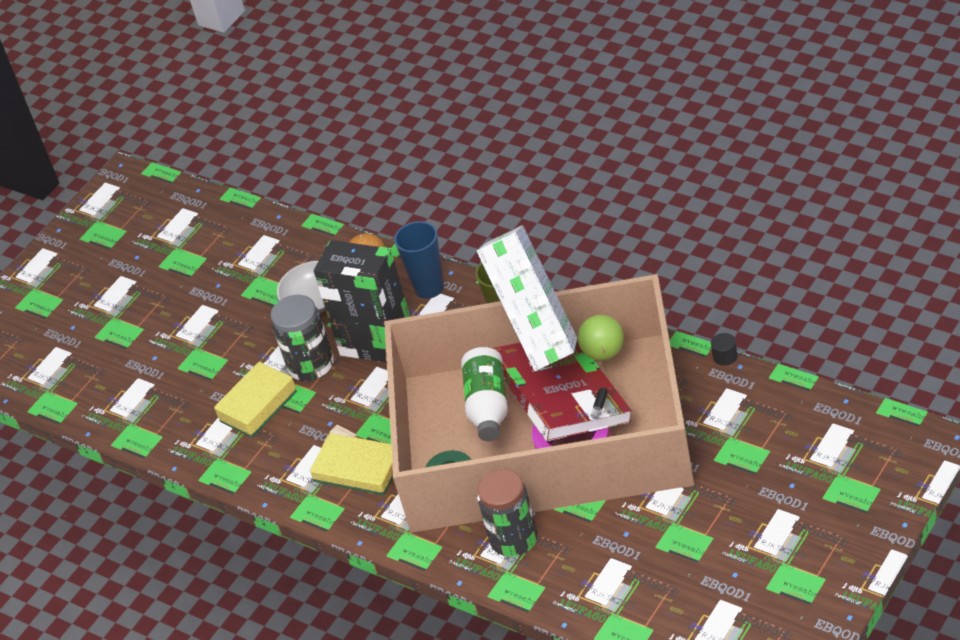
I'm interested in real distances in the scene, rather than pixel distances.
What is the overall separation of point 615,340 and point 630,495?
0.751 feet

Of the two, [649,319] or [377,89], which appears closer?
[649,319]

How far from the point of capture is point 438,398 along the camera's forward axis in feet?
11.14

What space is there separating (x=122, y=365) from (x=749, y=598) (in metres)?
1.08

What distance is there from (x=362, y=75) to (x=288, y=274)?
1.60m

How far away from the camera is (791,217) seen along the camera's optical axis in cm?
459.0

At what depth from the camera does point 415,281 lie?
3522 mm

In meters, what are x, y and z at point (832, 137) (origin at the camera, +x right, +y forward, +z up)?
(0.719, 4.729, 0.372)

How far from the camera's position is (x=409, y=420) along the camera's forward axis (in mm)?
3376

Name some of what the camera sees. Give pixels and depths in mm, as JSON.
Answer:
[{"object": "box", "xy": [528, 297], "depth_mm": 3103}, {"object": "book", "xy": [562, 392], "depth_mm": 3251}]

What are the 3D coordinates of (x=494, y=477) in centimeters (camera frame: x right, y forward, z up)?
(2.0, 312.1, -21.2)

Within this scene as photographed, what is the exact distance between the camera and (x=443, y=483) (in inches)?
124.56

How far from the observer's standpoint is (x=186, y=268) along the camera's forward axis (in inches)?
145.31

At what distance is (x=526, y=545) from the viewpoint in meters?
3.16

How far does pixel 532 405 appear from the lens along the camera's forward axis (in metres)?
3.22

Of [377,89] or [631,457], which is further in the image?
[377,89]

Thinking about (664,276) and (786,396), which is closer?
(786,396)

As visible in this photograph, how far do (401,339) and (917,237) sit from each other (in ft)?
4.87
